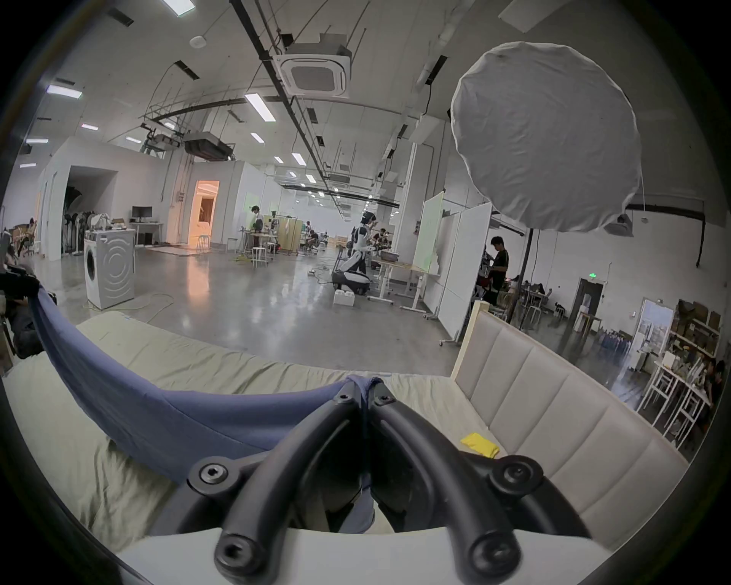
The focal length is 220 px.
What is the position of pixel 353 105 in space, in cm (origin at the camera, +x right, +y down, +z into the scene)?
(-34.0, -529.4, 461.6)

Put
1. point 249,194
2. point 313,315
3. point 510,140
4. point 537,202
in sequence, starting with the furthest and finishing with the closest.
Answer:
point 249,194, point 313,315, point 537,202, point 510,140

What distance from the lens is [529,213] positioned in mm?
719

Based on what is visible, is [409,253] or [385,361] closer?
[385,361]

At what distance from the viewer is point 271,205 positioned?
6.443m

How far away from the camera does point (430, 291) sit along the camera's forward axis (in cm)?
389.3

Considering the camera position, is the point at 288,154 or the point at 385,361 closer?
the point at 385,361

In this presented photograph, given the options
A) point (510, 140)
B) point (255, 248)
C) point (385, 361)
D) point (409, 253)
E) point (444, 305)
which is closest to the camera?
point (510, 140)

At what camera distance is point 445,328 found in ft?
10.222

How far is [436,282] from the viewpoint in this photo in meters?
3.638

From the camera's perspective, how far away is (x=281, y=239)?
6.471 meters

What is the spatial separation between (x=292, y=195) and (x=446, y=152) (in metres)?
5.027

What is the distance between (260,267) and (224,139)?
4.648 metres

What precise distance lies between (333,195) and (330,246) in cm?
169.1

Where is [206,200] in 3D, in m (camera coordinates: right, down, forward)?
(-5.328, -3.072, 5.525)

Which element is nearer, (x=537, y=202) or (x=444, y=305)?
(x=537, y=202)

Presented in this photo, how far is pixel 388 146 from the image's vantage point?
5.660 m

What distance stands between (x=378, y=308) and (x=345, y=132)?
19.128 feet

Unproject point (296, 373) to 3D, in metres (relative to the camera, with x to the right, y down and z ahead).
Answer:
(-0.270, 0.313, 0.780)

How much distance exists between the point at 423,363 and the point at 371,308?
1.612 m

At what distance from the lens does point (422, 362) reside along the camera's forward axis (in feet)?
6.687

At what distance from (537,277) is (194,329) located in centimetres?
975.1

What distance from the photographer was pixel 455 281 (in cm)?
285.9
